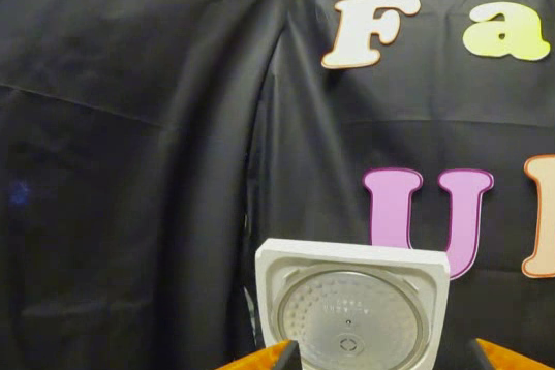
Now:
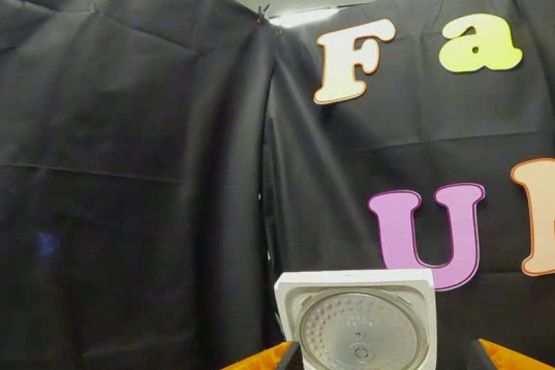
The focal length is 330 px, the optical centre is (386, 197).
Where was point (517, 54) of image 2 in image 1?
[545, 47]
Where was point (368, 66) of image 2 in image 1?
[386, 37]
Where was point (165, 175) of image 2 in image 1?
[148, 117]
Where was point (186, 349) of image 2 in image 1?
[140, 319]
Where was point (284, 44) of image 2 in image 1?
[299, 6]
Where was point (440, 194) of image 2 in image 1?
[445, 178]
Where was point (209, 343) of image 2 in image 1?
[167, 315]
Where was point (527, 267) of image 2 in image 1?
[527, 267]
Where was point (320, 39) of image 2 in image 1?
[339, 4]
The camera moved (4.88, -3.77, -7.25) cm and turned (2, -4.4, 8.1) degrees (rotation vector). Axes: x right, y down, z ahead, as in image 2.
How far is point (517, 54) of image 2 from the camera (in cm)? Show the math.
Match in image 1: (545, 47)
Lens distortion: too large to triangulate
Depth by eye ~ 77.2 cm
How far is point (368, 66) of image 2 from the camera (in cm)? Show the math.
Match in image 1: (386, 37)
Lens distortion: too large to triangulate
Depth by eye ~ 93.2 cm
